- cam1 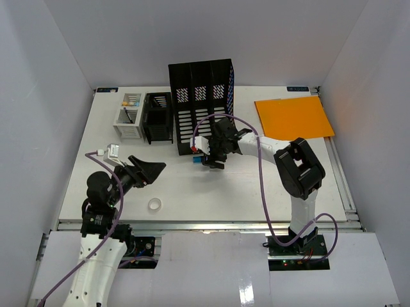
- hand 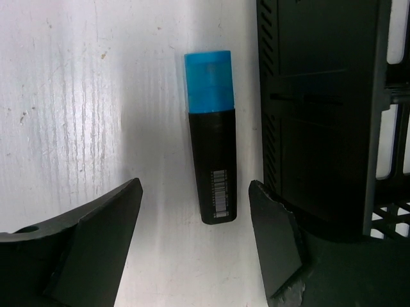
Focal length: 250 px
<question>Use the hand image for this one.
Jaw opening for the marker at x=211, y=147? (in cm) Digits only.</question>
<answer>2.6</answer>
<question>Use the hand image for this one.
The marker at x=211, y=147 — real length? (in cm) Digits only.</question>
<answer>10.3</answer>
